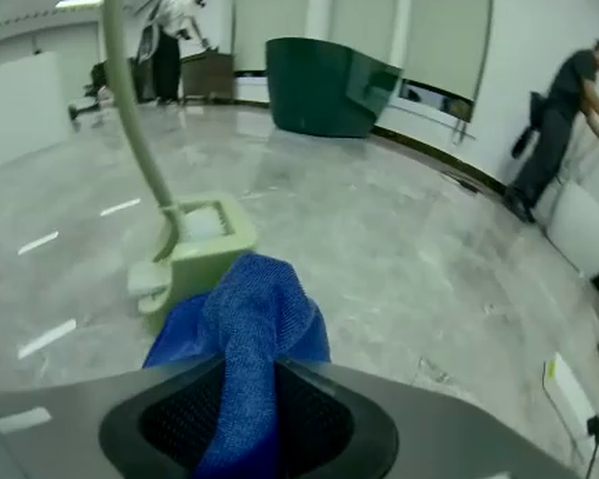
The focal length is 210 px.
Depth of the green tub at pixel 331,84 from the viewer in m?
1.020
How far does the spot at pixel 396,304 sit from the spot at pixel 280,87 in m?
1.249
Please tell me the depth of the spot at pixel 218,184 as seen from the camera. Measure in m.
0.456
